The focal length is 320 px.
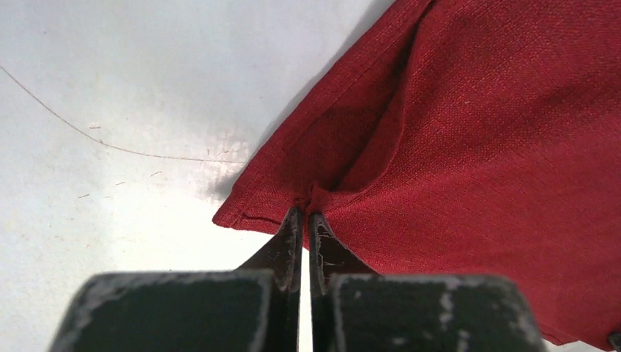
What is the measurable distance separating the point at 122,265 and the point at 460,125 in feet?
0.620

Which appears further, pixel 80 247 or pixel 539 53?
pixel 80 247

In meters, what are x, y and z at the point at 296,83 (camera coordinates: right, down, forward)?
(-0.006, -0.035, 0.117)

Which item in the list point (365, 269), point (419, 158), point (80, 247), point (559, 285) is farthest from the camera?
point (559, 285)

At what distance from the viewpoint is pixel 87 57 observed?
0.101m

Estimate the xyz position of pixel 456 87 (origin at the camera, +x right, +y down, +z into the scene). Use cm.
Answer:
(5.6, -3.5, 12.2)

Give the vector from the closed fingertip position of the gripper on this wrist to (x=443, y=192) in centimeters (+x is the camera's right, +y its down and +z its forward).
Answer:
(6.8, -1.0, 1.0)

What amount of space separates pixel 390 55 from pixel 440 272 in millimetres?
153

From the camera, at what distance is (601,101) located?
0.427ft

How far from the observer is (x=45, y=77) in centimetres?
10.3

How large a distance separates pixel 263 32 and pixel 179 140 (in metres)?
0.055

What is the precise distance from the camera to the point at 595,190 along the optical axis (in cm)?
17.4

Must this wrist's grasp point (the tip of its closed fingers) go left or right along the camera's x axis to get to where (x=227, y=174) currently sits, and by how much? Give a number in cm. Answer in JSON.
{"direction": "left", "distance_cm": 3.7}

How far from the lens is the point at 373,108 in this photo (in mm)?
129

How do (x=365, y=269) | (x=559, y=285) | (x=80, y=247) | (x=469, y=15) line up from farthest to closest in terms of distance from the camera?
(x=559, y=285) > (x=80, y=247) > (x=469, y=15) > (x=365, y=269)

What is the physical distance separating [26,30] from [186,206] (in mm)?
85

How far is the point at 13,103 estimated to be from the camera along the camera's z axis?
0.353 feet

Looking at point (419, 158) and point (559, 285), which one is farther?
point (559, 285)

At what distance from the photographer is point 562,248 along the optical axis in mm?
218

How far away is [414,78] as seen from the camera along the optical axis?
12.0cm

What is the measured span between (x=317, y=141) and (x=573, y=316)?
34.4 cm

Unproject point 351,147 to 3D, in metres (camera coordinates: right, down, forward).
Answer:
(0.017, -0.013, 0.139)

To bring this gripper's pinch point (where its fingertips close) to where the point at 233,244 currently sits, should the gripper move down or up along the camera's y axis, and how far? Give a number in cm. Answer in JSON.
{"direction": "down", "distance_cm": 2.0}

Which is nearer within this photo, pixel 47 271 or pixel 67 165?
pixel 67 165

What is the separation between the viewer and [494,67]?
0.118m

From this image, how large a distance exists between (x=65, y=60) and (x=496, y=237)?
23.1 cm

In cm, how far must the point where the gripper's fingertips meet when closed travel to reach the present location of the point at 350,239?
3.7
